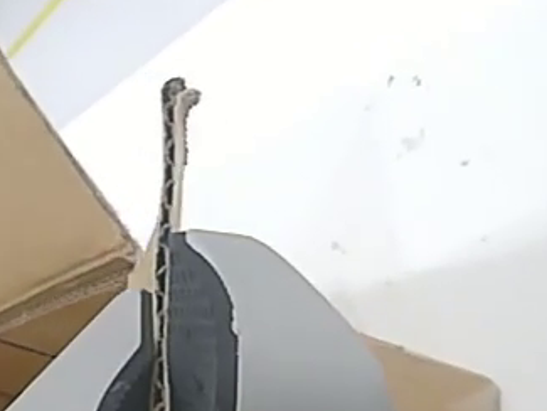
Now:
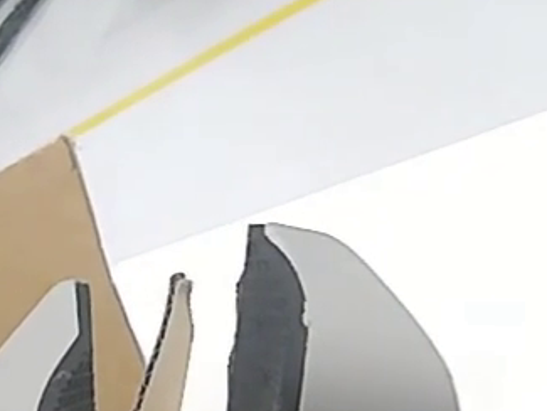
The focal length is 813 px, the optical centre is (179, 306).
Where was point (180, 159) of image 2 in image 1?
out of view
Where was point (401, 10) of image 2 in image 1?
out of view
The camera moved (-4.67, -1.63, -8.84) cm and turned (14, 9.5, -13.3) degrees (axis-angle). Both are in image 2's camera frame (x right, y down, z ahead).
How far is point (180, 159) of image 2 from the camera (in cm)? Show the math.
Match in image 1: out of view, so can't triangulate
Depth by eye ≈ 233.8 cm
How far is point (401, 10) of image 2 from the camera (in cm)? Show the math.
Match in image 1: out of view, so can't triangulate
Depth by eye ≈ 197.5 cm
